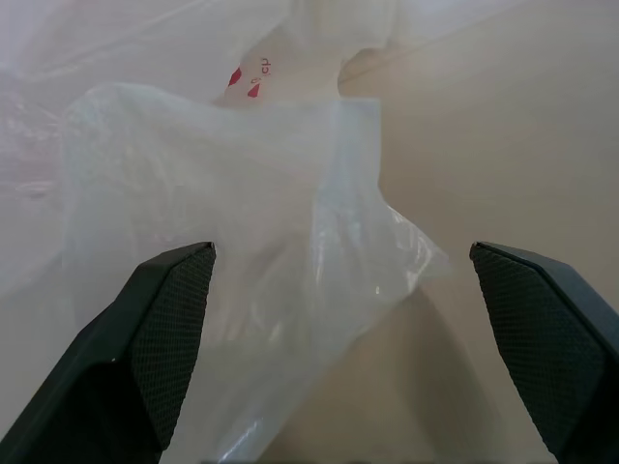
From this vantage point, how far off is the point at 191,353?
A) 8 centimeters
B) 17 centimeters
A) 8 centimeters
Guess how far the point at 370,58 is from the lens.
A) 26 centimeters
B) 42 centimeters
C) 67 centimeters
A) 26 centimeters
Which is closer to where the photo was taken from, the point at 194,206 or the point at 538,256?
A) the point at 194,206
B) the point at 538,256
B) the point at 538,256
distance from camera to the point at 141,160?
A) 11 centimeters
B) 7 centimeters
A) 11 centimeters
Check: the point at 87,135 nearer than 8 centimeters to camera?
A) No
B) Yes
A) No
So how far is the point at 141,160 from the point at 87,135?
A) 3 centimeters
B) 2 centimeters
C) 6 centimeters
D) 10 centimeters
B) 2 centimeters
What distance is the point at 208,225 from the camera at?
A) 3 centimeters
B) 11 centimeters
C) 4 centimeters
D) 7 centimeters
B) 11 centimeters
